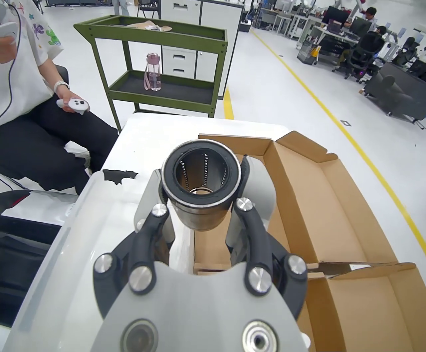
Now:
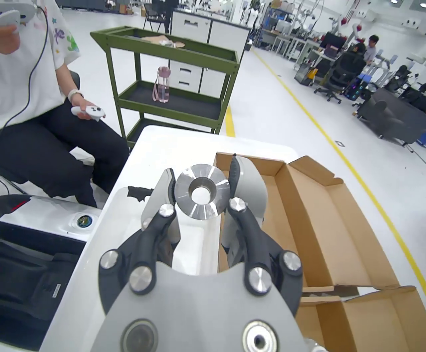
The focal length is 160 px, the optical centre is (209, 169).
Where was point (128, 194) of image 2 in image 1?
[105, 178]
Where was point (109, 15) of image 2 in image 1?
[102, 8]
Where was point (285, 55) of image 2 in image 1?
[287, 34]
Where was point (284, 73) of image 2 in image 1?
[286, 53]
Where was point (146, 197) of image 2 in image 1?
[123, 180]
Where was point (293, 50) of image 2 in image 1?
[295, 28]
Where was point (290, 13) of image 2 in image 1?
out of view
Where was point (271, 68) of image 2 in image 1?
[271, 48]
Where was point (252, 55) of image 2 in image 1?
[252, 36]
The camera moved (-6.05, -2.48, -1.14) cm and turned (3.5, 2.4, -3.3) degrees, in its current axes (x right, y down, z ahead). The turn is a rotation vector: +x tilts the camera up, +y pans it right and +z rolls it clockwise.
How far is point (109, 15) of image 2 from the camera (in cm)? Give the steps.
In image 1: (102, 8)
Lens distortion: too large to triangulate
Depth ≈ 438.1 cm
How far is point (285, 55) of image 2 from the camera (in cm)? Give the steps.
In image 1: (287, 34)
Lens distortion: too large to triangulate
Depth ≈ 485.6 cm
